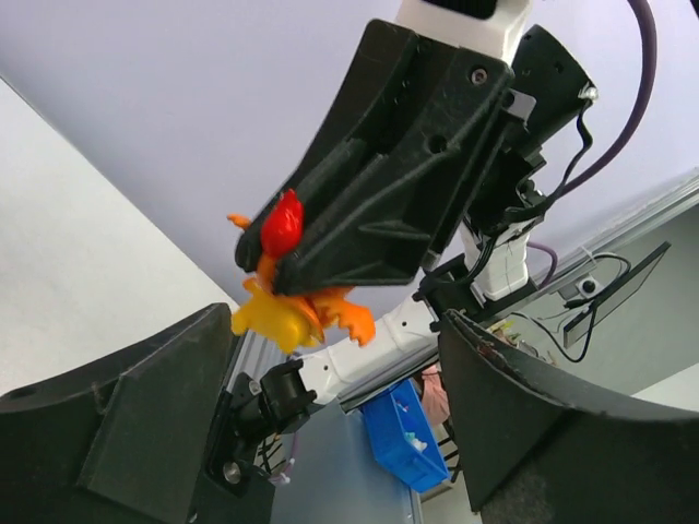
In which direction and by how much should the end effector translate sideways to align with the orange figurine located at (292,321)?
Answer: Left: 1.6 cm
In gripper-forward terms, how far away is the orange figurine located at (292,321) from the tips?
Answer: 0.7 cm
